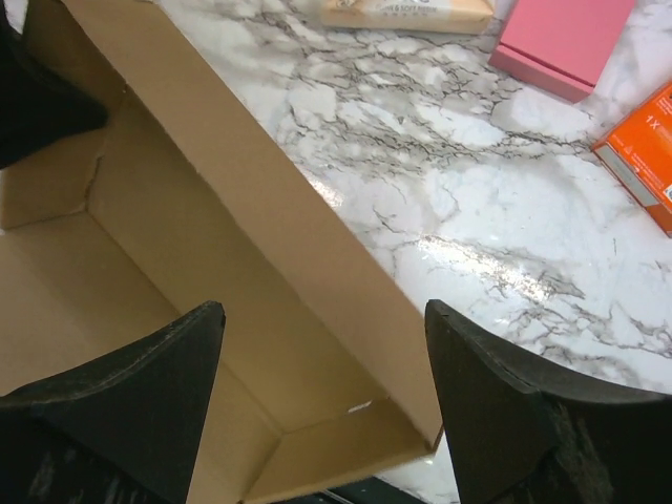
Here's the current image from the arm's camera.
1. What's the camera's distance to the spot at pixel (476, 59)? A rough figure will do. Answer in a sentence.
The depth of the spot at pixel (476, 59) is 13 inches.
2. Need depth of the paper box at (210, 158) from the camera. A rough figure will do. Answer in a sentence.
The paper box at (210, 158) lies at roughly 7 inches from the camera.
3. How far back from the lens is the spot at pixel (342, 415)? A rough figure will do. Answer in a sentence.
The spot at pixel (342, 415) appears at a camera distance of 11 inches.
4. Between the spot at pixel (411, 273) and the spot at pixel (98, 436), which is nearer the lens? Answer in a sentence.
Of the two, the spot at pixel (98, 436) and the spot at pixel (411, 273), the one nearest the camera is the spot at pixel (98, 436).
